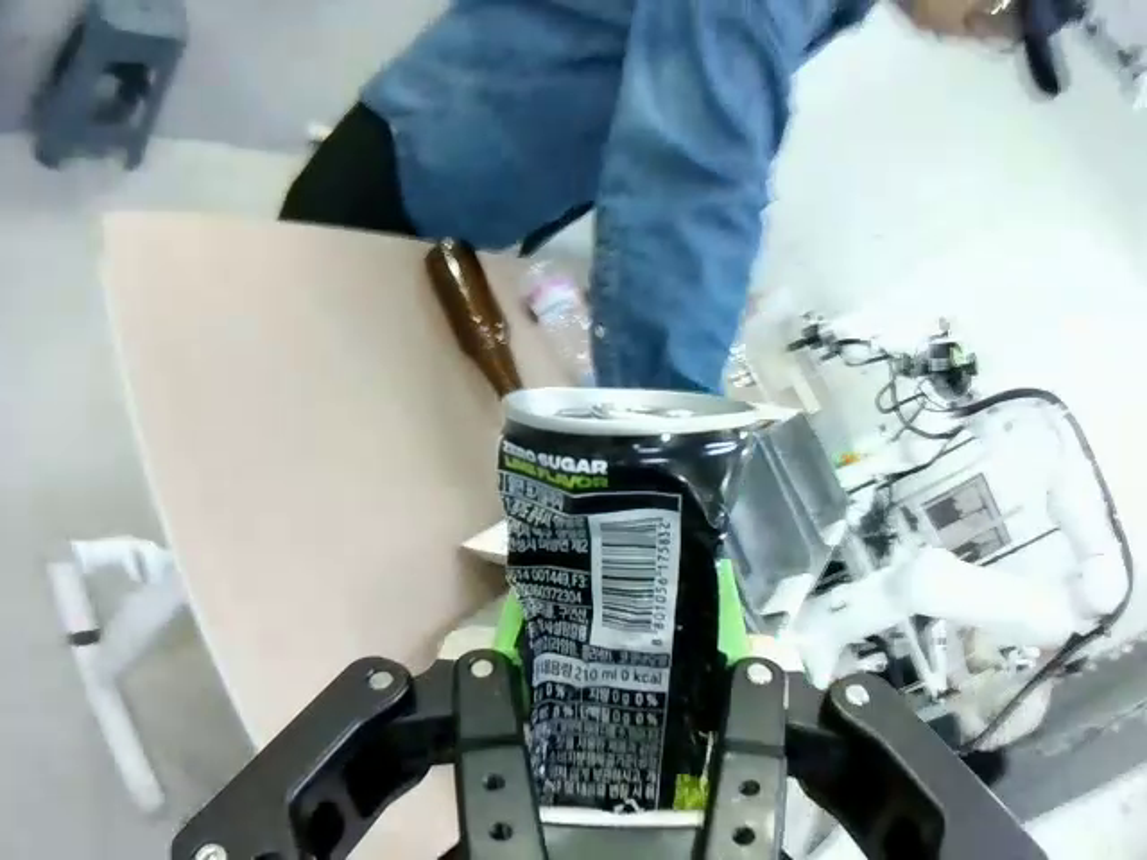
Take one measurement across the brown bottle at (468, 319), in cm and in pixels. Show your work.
Real size ≈ 5.5 cm
Edges: (452, 327), (498, 306)
Apparent size = √((498 − 452)² + (327 − 306)²) = 51 px
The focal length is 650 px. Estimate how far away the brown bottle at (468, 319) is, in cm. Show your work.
Distance = focal length × real size ÷ apparent size = 650 × 5.5 ÷ 51 = 70.1 cm
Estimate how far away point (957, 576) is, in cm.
102.3
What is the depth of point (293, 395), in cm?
48.5
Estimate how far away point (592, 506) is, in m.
0.11
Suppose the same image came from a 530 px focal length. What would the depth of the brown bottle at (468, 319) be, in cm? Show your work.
Distance = focal length × real size ÷ apparent size = 530 × 5.5 ÷ 51 = 57.2 cm
